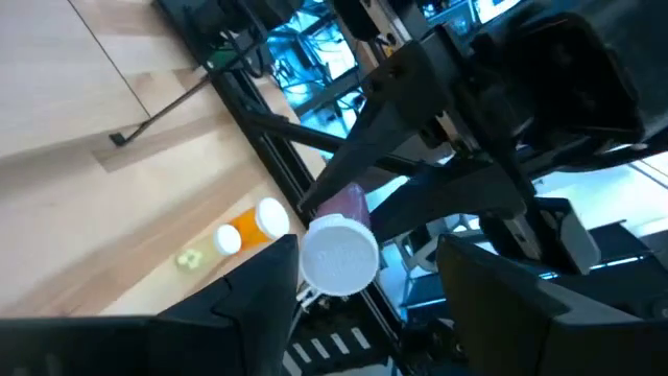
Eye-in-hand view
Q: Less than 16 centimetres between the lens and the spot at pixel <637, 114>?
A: yes
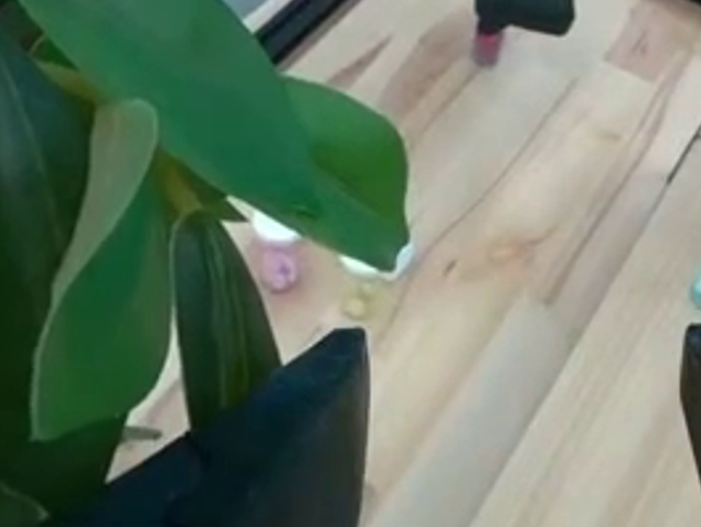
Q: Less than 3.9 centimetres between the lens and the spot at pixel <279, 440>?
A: no
